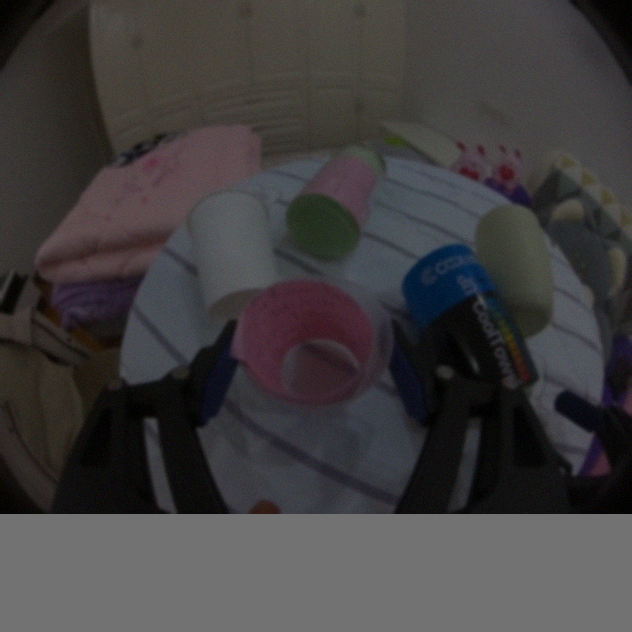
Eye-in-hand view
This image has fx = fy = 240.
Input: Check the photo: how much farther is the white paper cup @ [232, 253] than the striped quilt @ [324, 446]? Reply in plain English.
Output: By about 1.5 inches.
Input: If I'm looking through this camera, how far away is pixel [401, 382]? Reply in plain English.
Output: I'd say 3.3 inches.
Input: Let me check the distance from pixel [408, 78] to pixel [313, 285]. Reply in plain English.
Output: Around 81.3 inches, point to point.
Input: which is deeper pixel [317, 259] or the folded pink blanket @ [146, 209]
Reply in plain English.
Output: I think the folded pink blanket @ [146, 209].
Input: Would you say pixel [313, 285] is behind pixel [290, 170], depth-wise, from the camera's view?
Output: no
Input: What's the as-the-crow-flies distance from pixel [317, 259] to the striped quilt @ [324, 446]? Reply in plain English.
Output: approx 6.0 inches
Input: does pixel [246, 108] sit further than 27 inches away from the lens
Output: yes
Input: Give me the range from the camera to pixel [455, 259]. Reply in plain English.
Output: Pixel [455, 259] sits about 5.3 inches away.
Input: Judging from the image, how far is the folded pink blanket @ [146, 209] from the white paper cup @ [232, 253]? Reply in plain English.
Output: That's roughly 24.9 inches.
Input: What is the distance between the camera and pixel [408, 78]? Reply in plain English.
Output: It's 54.9 inches away.
